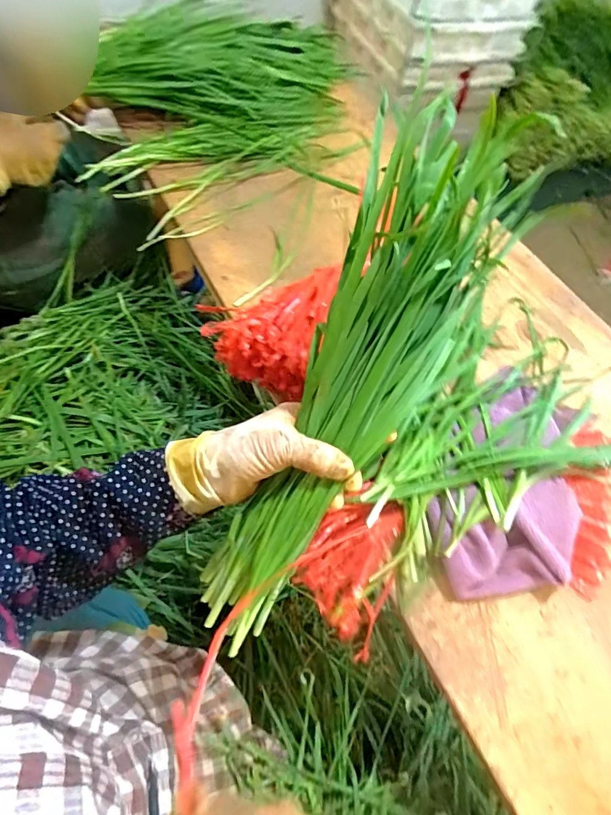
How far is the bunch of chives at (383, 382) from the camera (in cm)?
31.2
